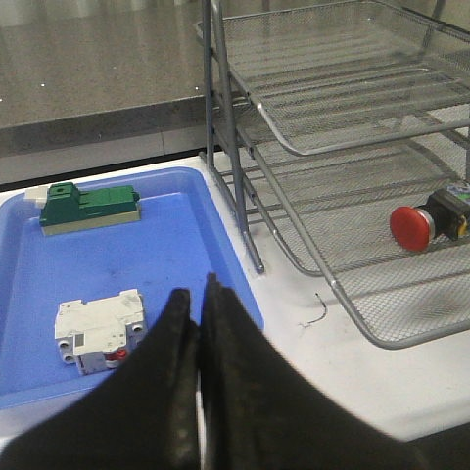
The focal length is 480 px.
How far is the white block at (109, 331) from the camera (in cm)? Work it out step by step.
Physical span ≈ 7.6 cm
Edges: (56, 342), (146, 324)
Apparent span = √((146 - 56)² + (342 - 324)²) = 92 px
Depth = focal length × physical span / apparent span = 480 × 7.6 / 92 = 39.7 cm
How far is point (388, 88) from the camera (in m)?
0.50
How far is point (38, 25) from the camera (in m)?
1.15
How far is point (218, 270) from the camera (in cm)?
50.3
